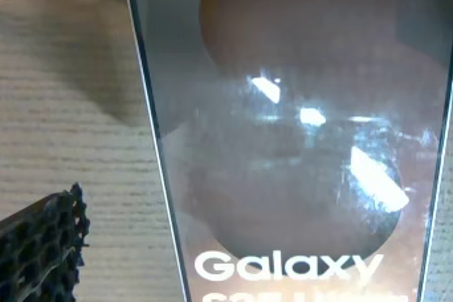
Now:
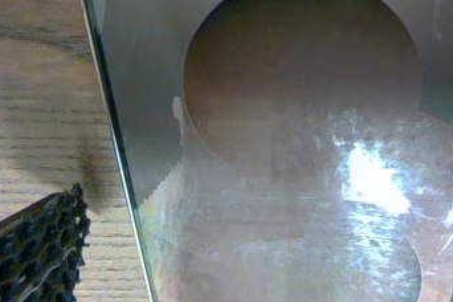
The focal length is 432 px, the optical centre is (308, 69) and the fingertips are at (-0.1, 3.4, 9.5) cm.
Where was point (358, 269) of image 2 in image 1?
[348, 186]
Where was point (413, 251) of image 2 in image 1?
[395, 168]
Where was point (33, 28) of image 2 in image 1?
out of view
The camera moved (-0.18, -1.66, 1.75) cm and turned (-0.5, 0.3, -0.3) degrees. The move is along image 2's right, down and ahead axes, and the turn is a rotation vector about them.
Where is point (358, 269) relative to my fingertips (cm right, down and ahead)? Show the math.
Match in image 1: (348, 186)
Lens distortion: small
Without the rotation = (348, 186) rotated by (0.5, -0.3, 0.3) degrees = (345, 182)
Disparity in y = 182 - 269 = -87 px
Pixels from centre = 182 - 69 = 113 px
Depth = (focal length * move down - pixels from centre * move ahead) / disparity = (432 * (-1.66) - 113 * 1.75) / (-87) = (-717.12 - 197.75) / (-87) = -914.87 / (-87) = 10.5 cm
Right of the camera = (x - centre x) * depth / focal length = (358 - 308) * 10.5 / 432 = 1.2 cm
Down from the camera = (y - centre y) * depth / focal length = (269 - 69) * 10.5 / 432 = 4.9 cm
Offset = (right, down, depth) - fingertips = (1.2, 4.9, 10.5) - (-0.1, 3.4, 9.5) = (1.3, 1.5, 1.0) cm
Would the fingertips close on that exact spot? maybe
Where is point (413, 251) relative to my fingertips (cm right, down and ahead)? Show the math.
Match in image 1: (395, 168)
Lens distortion: small
Without the rotation = (395, 168) rotated by (0.5, -0.3, 0.3) degrees = (392, 164)
Disparity in y = 164 - 251 = -87 px
Pixels from centre = 164 - 69 = 95 px
Depth = (focal length * move down - pixels from centre * move ahead) / disparity = (432 * (-1.66) - 95 * 1.75) / (-87) = (-717.12 - 166.25) / (-87) = -883.37 / (-87) = 10.2 cm
Right of the camera = (x - centre x) * depth / focal length = (413 - 308) * 10.2 / 432 = 2.5 cm
Down from the camera = (y - centre y) * depth / focal length = (251 - 69) * 10.2 / 432 = 4.3 cm
Offset = (right, down, depth) - fingertips = (2.5, 4.3, 10.2) - (-0.1, 3.4, 9.5) = (2.6, 0.9, 0.7) cm
Would the fingertips close on that exact spot? maybe
